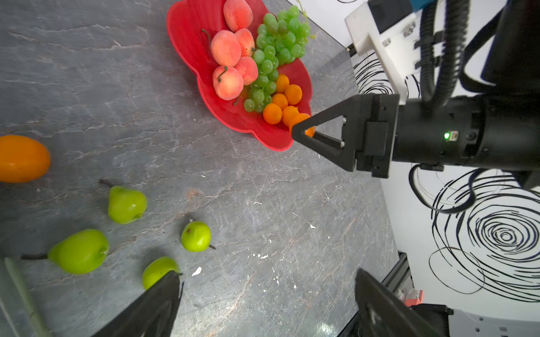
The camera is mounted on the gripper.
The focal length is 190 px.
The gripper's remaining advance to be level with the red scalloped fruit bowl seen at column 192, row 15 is 239 mm.
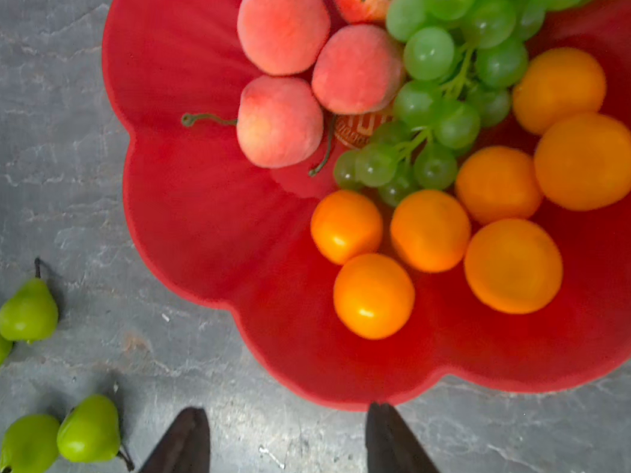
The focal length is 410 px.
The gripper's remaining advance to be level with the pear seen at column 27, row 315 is 118 mm.
